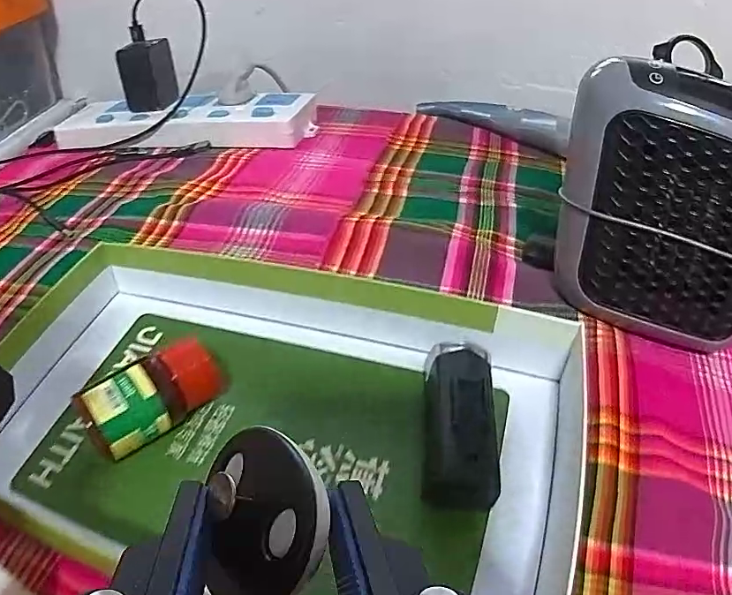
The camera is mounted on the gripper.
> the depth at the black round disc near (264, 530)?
102 mm
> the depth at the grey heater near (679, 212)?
212 mm
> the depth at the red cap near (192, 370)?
208 mm
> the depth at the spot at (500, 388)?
229 mm
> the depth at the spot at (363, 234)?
313 mm
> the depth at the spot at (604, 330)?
260 mm
